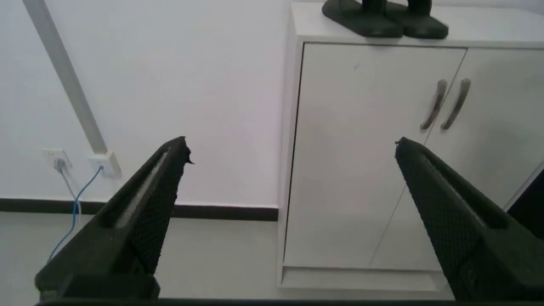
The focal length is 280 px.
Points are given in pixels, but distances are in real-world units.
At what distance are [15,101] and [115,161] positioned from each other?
0.248m

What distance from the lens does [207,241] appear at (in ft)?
2.714

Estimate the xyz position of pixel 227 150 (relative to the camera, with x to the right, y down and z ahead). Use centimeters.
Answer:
(-10.8, -1.9, 72.8)

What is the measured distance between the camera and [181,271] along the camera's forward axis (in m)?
0.767

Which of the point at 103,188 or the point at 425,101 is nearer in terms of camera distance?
the point at 425,101

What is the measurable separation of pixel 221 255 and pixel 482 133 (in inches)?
26.98

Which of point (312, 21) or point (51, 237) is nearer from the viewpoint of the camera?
point (312, 21)

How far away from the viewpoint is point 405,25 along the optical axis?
0.356 m

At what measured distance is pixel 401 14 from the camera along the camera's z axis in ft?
1.335

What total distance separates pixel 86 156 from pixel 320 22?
2.244 ft

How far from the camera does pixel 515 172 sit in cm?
49.1

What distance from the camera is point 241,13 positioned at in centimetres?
53.3

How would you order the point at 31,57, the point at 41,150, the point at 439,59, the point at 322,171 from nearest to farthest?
1. the point at 439,59
2. the point at 322,171
3. the point at 31,57
4. the point at 41,150

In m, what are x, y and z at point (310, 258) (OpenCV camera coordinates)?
(0.100, 0.243, 0.663)

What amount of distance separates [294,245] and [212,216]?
34.3cm

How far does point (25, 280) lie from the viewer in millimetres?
736

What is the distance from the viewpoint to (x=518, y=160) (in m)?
0.472

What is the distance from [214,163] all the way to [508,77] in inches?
24.64

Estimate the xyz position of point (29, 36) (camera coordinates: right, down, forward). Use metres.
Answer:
(-0.480, -0.244, 0.553)

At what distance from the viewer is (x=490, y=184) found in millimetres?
505

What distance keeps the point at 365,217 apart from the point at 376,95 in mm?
274

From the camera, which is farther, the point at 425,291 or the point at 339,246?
the point at 425,291

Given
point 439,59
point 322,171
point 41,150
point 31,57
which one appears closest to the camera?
point 439,59
